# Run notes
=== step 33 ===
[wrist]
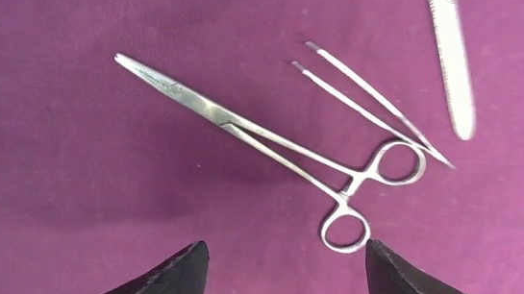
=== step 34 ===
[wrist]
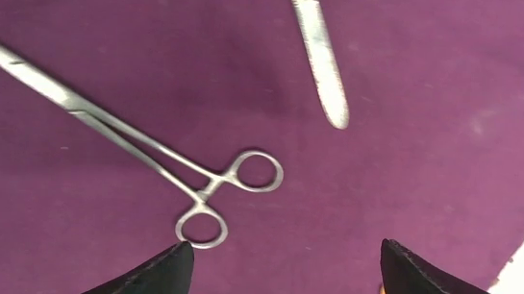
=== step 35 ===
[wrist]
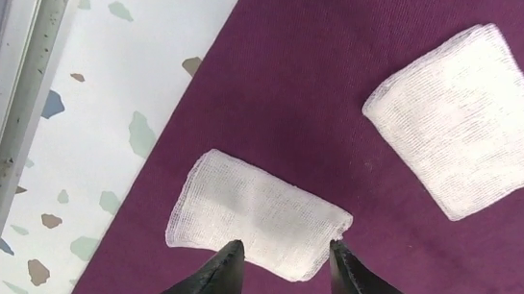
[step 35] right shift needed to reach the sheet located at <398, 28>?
Yes

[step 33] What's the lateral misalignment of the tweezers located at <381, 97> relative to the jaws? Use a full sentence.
Relative to the jaws, the side-to-side position of the tweezers located at <381, 97> is 1.6 in right.

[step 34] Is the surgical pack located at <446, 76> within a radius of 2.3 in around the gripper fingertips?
No

